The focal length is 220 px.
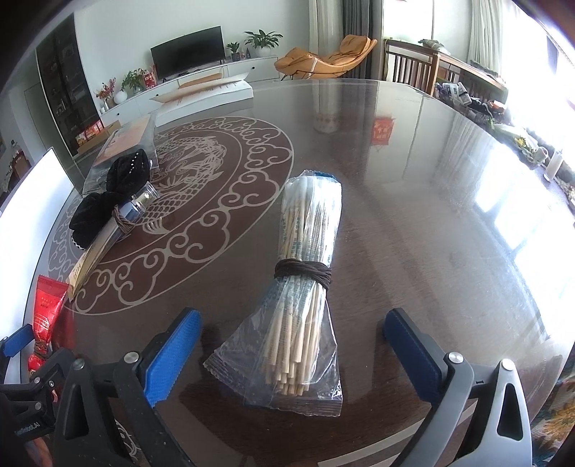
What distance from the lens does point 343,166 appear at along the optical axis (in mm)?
203

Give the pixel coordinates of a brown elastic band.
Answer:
(304, 273)

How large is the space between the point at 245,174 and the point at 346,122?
17.5 cm

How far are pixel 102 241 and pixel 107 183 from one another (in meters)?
0.060

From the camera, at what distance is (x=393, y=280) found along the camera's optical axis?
0.428ft

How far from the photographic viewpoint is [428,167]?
20.5cm

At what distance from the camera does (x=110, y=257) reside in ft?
0.503

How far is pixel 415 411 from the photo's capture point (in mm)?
82

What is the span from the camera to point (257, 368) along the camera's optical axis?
0.098m

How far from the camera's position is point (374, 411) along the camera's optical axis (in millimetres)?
86

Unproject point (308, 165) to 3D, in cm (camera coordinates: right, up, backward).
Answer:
(1.7, 8.0, -20.5)

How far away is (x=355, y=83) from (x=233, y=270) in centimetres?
55.3

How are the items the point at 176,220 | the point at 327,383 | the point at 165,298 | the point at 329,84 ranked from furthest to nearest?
1. the point at 329,84
2. the point at 176,220
3. the point at 165,298
4. the point at 327,383

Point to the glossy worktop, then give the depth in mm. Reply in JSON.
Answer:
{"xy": [431, 216], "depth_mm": 162}

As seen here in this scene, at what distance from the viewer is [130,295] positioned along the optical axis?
5.16 inches

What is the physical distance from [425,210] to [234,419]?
206 mm

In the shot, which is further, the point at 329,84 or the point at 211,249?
the point at 329,84

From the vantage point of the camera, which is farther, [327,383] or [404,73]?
[404,73]

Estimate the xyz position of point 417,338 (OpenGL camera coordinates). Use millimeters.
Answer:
(55, -40, -80)
